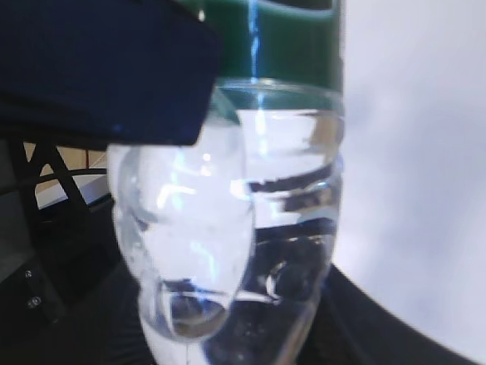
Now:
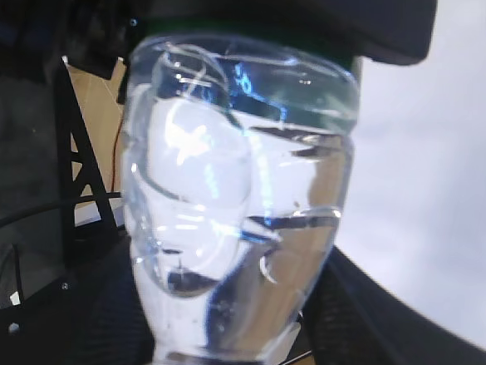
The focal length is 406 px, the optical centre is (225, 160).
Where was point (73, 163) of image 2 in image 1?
[25, 144]
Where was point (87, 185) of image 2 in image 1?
[46, 165]
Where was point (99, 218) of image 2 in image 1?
[65, 197]
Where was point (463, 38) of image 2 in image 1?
out of view
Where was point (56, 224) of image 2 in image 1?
[17, 208]
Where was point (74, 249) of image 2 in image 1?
[42, 232]
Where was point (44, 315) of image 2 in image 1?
on the gripper
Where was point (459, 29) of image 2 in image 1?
out of view
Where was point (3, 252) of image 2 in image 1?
out of view
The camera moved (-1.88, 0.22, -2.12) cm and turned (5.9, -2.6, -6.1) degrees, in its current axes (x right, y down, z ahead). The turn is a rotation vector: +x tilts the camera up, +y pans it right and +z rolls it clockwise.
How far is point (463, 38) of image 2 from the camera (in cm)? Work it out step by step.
Match in image 1: out of view, so can't triangulate
Estimated depth ≈ 32.1 cm
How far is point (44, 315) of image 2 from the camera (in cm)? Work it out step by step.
Match in image 1: it moves with the camera, so can't triangulate
Estimated depth ≈ 7.8 cm
